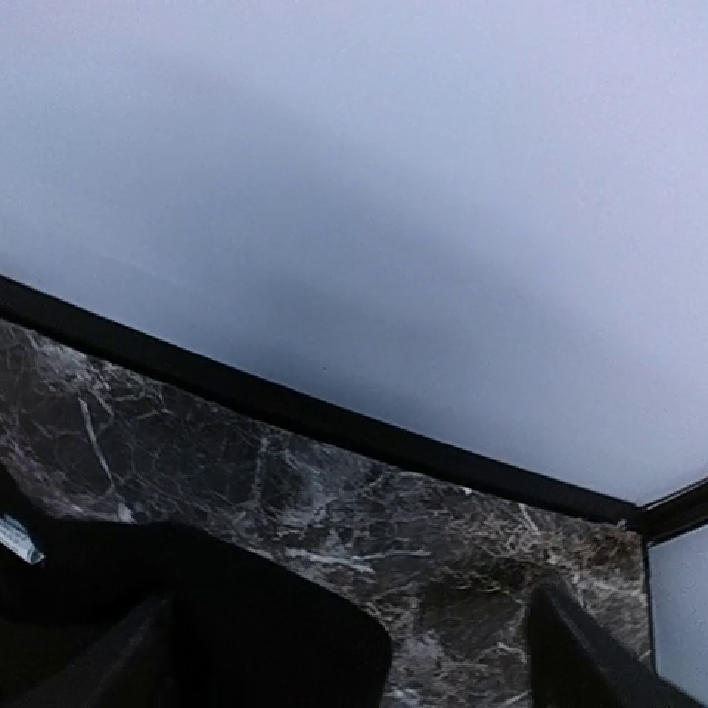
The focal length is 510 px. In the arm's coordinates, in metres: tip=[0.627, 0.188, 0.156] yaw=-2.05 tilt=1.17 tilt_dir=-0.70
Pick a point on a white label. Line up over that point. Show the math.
White label: pixel (14, 540)
Where the gripper would land: (221, 646)
Offset right in the picture ≈ -0.095 m
Offset up in the picture ≈ 0.024 m
Picture right, in the arm's axes = (cos(yaw), sin(yaw)) = (cos(-2.05), sin(-2.05)) = (-0.461, -0.887)
Picture up, in the arm's axes = (-sin(yaw), cos(yaw)) = (0.887, -0.461)
Move = offset right * picture right + offset up * picture up = -0.095 * (-0.461, -0.887) + 0.024 * (0.887, -0.461) = (0.065, 0.073) m
Goal = tip + move = (0.627, 0.188) + (0.065, 0.073) = (0.692, 0.261) m
Distance to move = sqrt(0.065^2 + 0.073^2) = 0.098 m
Lined up before moving (within 0.02 m)? 0.098 >= 0.02, so no
